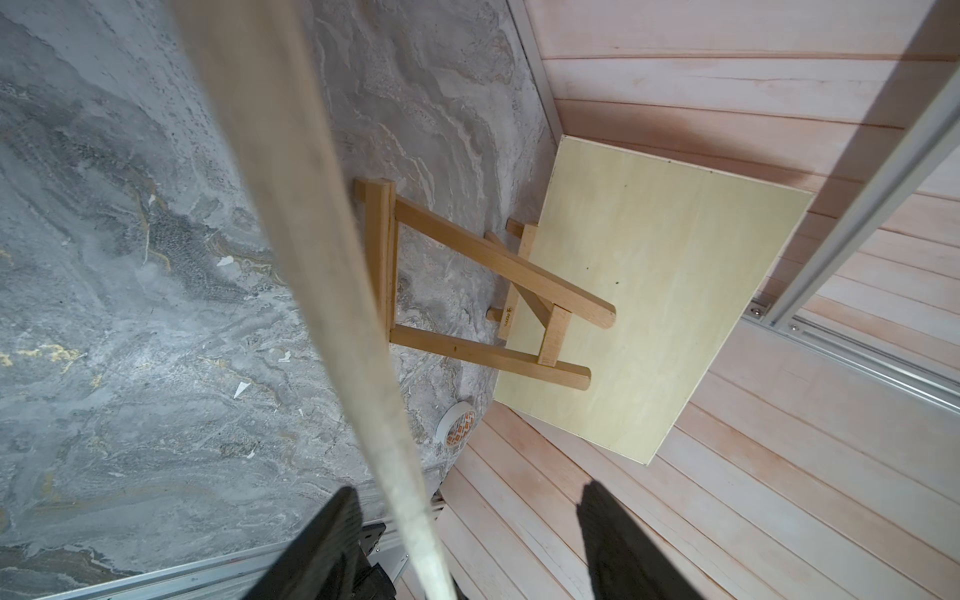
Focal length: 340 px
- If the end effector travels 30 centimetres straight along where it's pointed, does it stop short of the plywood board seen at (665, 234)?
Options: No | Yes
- Yes
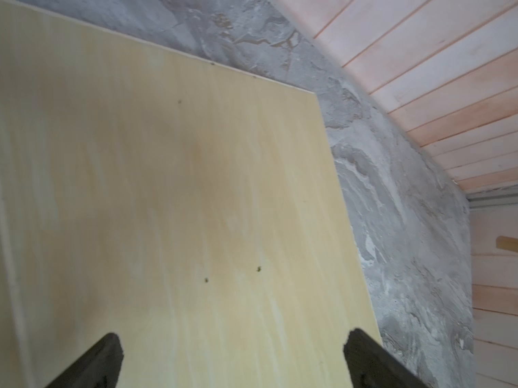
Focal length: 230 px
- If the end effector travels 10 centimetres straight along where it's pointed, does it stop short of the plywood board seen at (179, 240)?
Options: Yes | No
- No
